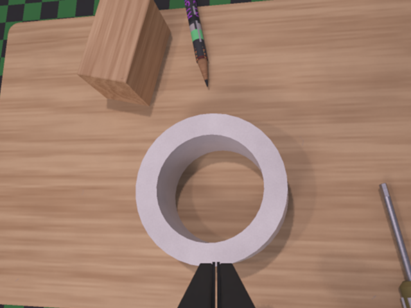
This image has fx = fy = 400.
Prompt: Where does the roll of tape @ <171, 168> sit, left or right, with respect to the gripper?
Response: left

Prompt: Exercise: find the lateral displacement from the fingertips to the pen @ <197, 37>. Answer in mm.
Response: 16 to the left

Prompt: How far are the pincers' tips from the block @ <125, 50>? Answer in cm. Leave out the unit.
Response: 20

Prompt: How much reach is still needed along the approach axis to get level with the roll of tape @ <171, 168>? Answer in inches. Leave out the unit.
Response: 5

